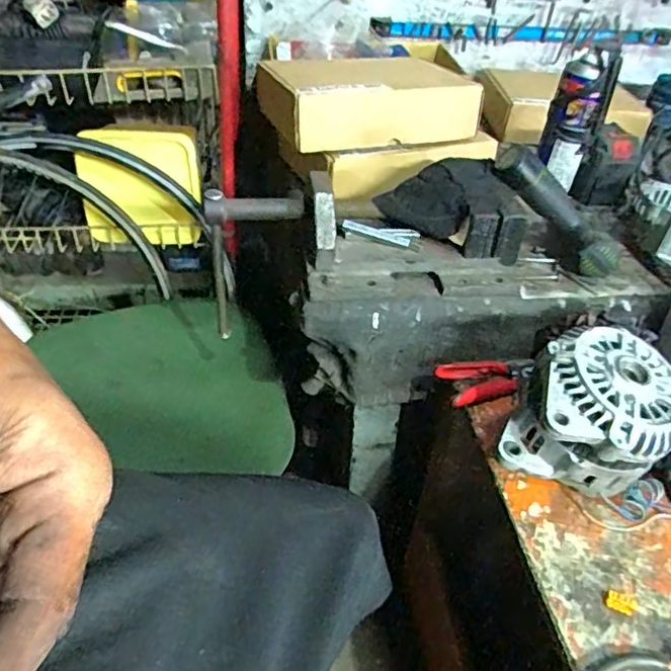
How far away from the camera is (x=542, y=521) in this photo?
57.3 centimetres

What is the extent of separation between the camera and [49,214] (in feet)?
3.582

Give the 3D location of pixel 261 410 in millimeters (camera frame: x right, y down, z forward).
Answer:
(-109, 110, 903)

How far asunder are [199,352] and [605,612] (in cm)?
68.0

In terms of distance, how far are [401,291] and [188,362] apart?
1.355ft

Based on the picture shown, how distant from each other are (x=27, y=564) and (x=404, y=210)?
0.615m

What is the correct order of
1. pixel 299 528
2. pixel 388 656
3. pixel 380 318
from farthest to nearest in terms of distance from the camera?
1. pixel 388 656
2. pixel 380 318
3. pixel 299 528

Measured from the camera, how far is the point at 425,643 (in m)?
0.905

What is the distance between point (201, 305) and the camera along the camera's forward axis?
3.354 ft

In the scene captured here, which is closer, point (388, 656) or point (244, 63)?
point (388, 656)

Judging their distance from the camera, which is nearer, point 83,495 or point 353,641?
point 83,495

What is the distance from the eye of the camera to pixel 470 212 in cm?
68.5

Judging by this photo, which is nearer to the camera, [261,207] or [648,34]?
[261,207]

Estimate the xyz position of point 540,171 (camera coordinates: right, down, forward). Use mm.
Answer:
(255, -204, 721)

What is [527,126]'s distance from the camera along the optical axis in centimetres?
106.5

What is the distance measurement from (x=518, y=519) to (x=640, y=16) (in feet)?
3.833

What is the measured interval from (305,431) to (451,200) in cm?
58.6

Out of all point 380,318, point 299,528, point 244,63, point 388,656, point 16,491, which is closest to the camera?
point 16,491

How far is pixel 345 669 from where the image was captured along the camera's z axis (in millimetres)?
938

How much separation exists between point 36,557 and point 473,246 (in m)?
0.609

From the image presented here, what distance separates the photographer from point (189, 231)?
1.079 metres

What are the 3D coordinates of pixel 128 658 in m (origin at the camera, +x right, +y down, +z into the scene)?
(-0.114, 0.178, 0.344)

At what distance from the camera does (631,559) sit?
0.548m
